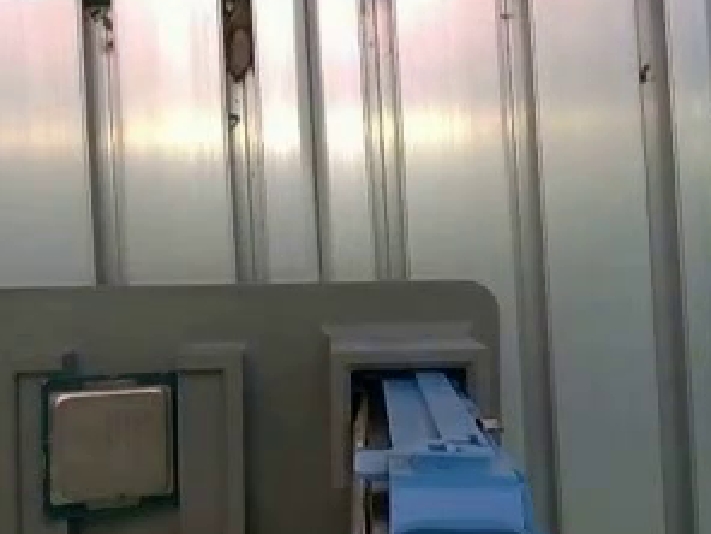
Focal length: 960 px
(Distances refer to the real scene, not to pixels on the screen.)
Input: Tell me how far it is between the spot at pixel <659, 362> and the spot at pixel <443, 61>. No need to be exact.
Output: Around 11 cm, point to point.
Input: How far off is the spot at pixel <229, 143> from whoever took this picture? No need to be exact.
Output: The camera is 27 cm from the spot at pixel <229, 143>.
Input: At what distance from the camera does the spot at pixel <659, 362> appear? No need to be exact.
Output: It's 28 cm away.
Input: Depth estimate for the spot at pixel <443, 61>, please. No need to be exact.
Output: It's roughly 27 cm from the lens.
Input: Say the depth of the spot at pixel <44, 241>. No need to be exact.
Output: Roughly 27 cm.
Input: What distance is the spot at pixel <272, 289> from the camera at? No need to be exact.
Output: The depth is 27 cm.
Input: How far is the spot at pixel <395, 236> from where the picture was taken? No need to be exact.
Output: It's about 27 cm away.
